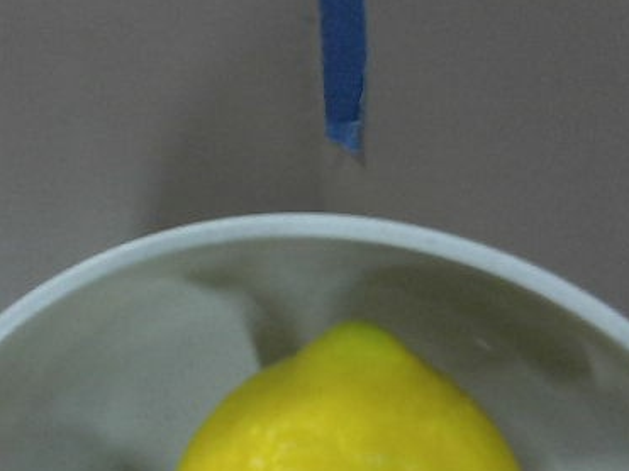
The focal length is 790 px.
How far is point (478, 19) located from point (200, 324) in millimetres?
90

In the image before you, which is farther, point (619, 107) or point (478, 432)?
point (619, 107)

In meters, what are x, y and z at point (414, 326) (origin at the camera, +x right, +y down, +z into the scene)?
(0.022, 0.020, 0.174)

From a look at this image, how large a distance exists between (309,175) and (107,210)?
5.0 centimetres

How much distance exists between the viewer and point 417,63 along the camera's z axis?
0.177 metres

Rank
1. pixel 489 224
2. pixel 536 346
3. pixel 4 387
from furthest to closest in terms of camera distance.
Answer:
1. pixel 489 224
2. pixel 536 346
3. pixel 4 387

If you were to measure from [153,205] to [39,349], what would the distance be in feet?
0.200

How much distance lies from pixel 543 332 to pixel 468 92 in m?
0.056

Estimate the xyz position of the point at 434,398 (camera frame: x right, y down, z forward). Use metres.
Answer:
(0.021, 0.029, 0.139)

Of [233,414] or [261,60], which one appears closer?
[233,414]

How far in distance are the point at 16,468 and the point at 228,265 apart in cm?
5.9

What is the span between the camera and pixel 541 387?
16.7cm

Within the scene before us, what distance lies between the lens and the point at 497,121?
0.581 ft

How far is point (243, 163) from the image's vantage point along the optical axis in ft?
0.604

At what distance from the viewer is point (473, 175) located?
179 millimetres

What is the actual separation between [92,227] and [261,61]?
0.189 ft

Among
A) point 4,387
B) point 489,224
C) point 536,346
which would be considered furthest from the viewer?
point 489,224

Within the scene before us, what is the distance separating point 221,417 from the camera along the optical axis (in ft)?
0.463

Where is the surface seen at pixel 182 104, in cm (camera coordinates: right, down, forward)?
(-3.1, -3.1, 18.3)

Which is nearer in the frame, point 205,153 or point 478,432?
point 478,432

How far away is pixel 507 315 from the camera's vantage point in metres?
0.159

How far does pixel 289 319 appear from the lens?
0.578 feet

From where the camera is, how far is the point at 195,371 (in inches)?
7.15
